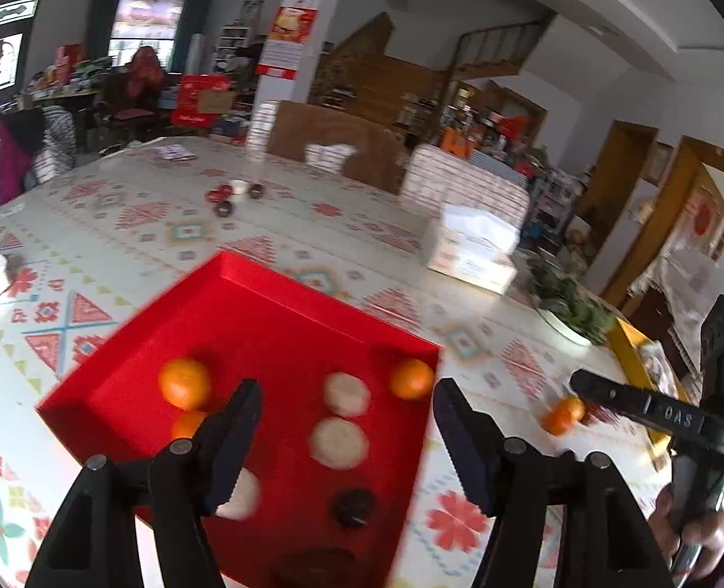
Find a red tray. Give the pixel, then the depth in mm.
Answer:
[259, 314], 279 mm

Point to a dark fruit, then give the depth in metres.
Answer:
(353,507), 0.153 metres

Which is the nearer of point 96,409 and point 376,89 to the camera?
point 96,409

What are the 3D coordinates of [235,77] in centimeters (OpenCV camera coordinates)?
(-106.9, -190.4, 208.5)

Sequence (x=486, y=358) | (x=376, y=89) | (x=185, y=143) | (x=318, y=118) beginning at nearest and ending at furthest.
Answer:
(x=486, y=358) < (x=185, y=143) < (x=318, y=118) < (x=376, y=89)

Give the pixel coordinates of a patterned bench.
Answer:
(157, 223)

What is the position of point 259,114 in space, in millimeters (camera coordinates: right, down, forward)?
(-311, -560, 818)

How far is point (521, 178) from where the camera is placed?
2511 mm

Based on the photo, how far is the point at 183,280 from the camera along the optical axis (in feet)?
0.781

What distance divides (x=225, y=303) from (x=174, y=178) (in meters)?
0.355

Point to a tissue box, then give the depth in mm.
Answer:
[475, 248], 438 mm

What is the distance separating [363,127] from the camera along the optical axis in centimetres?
82.5

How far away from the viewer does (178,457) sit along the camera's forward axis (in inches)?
2.67

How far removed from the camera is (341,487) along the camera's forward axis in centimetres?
18.0

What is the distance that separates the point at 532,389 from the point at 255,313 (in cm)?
31.9

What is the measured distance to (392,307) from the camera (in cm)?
35.7

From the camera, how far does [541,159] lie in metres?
3.749

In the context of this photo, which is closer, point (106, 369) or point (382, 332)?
point (106, 369)

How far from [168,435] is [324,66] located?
3.553 metres

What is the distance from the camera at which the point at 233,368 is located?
0.226m

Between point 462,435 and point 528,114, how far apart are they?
16.937ft
